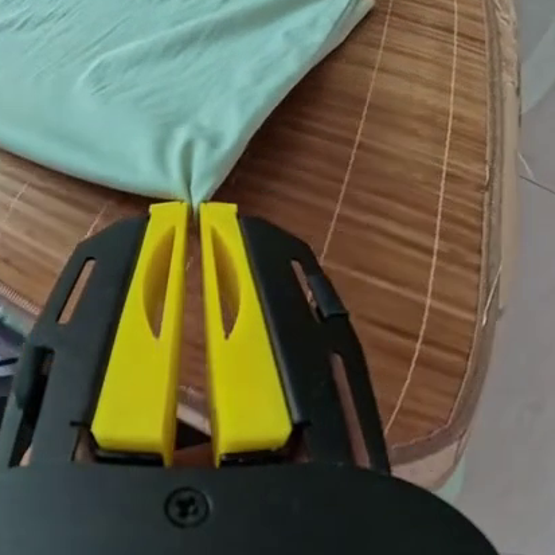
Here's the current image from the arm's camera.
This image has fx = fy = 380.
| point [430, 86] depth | 288 millimetres |
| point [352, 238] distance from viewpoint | 238 millimetres |
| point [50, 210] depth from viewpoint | 227 millimetres |
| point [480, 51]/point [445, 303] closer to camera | point [445, 303] |
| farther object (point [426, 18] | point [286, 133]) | point [426, 18] |
